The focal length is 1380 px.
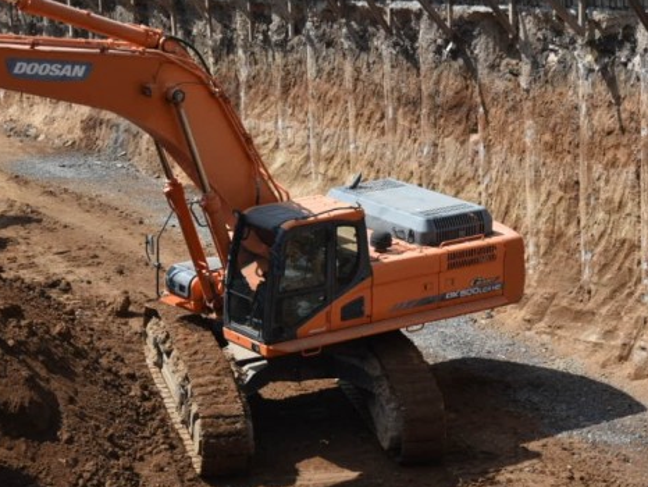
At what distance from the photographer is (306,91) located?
78.1 feet

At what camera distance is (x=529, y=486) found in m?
13.4

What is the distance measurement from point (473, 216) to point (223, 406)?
11.8ft

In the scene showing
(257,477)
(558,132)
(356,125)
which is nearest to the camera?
(257,477)

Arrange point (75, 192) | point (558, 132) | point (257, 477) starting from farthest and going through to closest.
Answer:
point (75, 192) > point (558, 132) > point (257, 477)

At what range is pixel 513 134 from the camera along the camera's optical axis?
18.9m

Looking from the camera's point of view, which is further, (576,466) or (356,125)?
(356,125)

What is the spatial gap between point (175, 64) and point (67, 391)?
3.55m

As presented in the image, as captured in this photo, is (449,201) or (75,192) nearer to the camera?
(449,201)

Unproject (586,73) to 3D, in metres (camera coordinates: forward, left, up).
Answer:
(17.52, -3.28, 2.14)

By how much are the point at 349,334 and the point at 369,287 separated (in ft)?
1.67

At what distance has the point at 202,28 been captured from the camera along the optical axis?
1058 inches

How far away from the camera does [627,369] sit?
16.5m

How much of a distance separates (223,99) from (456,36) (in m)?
6.82

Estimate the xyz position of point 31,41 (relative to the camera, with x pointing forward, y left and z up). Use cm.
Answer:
(1251, 267, 184)

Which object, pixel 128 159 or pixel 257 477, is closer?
pixel 257 477

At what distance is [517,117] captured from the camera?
18871 mm

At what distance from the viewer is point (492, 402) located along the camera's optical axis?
1569cm

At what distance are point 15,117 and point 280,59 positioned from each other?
10330mm

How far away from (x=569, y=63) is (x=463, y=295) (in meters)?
4.62

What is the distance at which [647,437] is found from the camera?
14.8 metres

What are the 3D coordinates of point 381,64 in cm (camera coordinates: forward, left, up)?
(2164, -90, 279)

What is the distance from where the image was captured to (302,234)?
43.6ft
